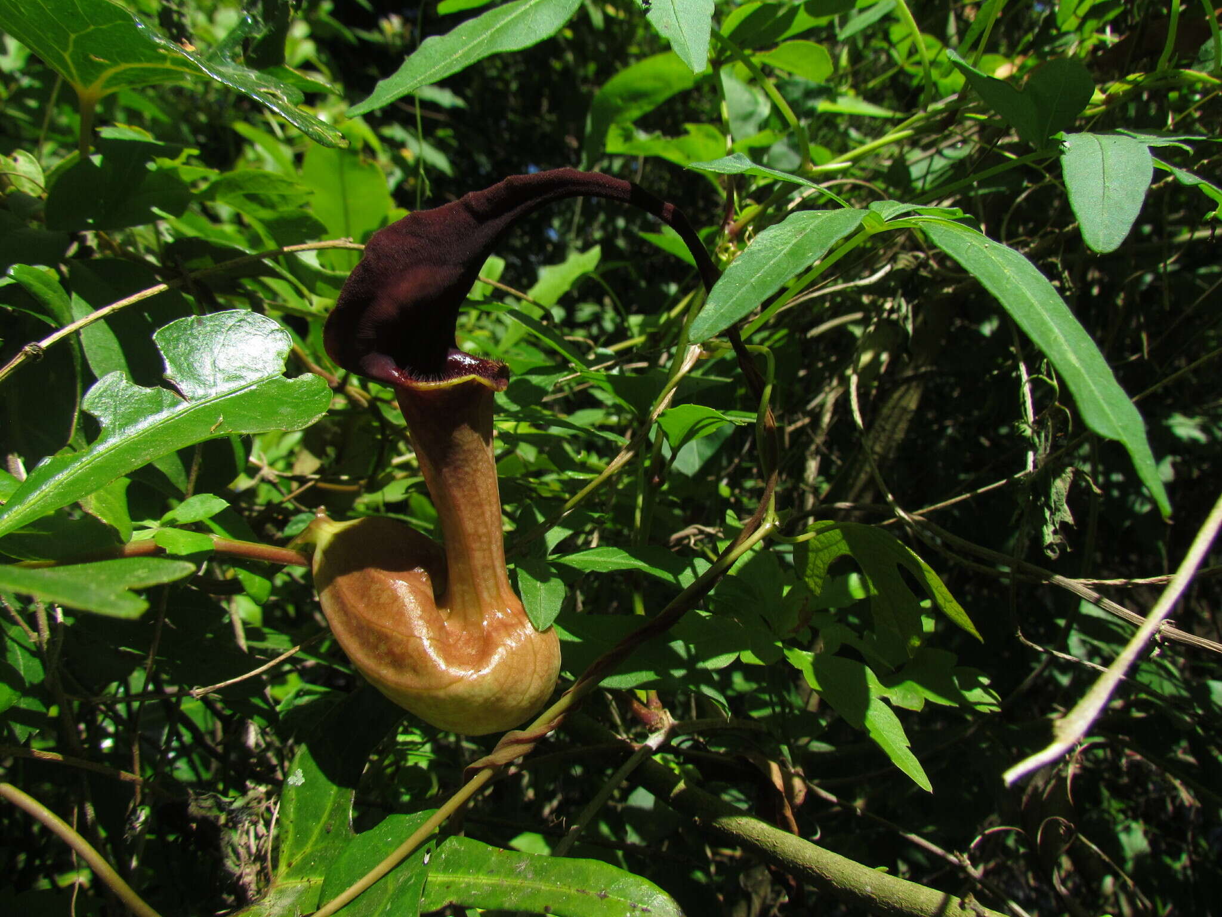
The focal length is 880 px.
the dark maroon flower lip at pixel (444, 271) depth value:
8 in
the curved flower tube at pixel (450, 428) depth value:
8 in
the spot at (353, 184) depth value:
12 in
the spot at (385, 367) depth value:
8 in
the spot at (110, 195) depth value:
10 in
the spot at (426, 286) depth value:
8 in
